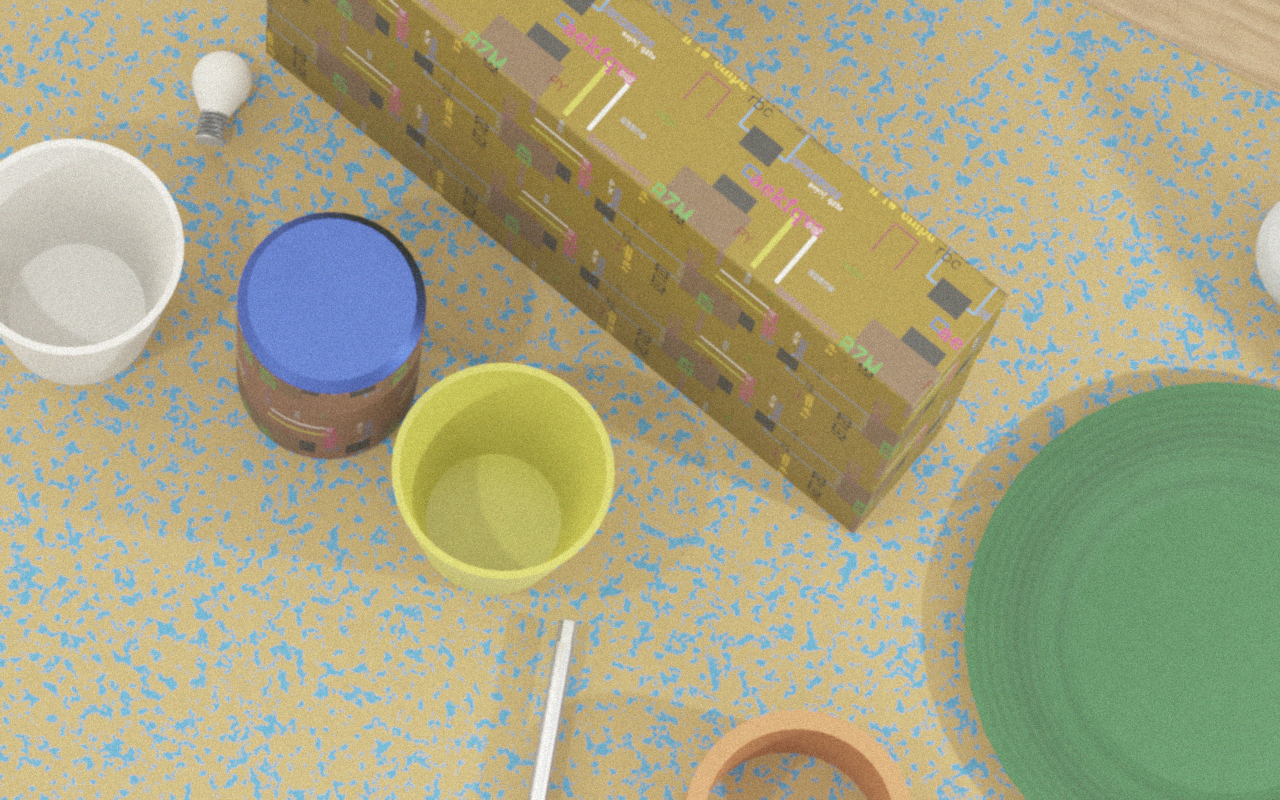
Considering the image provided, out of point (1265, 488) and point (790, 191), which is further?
point (1265, 488)

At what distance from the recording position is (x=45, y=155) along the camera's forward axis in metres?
2.104

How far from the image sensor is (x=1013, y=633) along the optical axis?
2.160 meters

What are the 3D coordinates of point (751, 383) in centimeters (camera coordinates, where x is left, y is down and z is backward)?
(-4.4, -0.7, -210.7)

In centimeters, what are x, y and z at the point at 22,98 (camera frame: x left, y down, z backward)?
(25.6, -12.5, -220.1)

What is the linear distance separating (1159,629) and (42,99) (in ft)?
1.672

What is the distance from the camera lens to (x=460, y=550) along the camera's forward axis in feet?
7.087

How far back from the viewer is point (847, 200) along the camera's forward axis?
2.007 m

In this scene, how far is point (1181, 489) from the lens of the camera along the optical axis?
2.188 metres

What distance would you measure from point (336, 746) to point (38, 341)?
207mm

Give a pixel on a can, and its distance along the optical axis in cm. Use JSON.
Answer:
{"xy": [329, 334], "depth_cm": 207.0}

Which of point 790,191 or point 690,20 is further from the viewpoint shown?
point 690,20

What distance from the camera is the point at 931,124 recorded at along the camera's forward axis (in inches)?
87.69

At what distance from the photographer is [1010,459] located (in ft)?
7.191

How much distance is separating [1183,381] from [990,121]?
137 mm

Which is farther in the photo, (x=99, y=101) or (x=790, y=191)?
(x=99, y=101)

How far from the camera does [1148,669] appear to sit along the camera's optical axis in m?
2.168

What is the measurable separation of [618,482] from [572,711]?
0.098 meters
